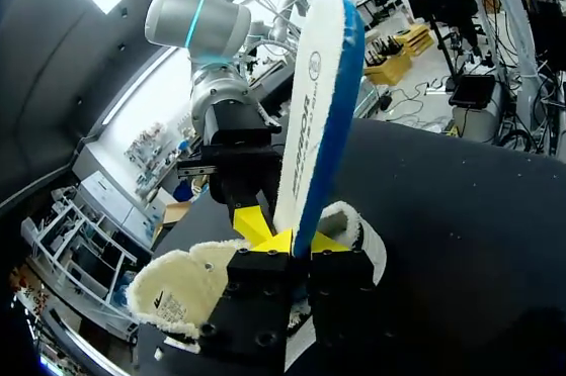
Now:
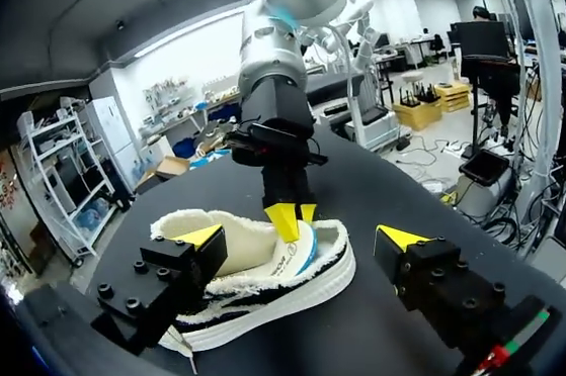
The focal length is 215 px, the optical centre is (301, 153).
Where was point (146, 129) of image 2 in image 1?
[142, 189]
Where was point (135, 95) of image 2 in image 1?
[118, 161]
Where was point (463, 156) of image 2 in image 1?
[447, 90]
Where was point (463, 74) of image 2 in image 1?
[416, 15]
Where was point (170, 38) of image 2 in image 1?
[129, 94]
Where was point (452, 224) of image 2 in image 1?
[472, 152]
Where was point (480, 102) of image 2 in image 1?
[443, 35]
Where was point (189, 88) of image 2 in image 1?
[166, 133]
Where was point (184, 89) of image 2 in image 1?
[161, 136]
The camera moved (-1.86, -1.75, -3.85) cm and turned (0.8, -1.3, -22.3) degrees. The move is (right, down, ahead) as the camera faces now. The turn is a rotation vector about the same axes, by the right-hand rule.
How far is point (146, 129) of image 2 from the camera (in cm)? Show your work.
In image 1: (142, 189)
Lens distortion: too large to triangulate
Depth by eye ≈ 364.0 cm
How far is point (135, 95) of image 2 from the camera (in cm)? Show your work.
In image 1: (118, 161)
Lens distortion: too large to triangulate
Depth by eye ≈ 364.9 cm
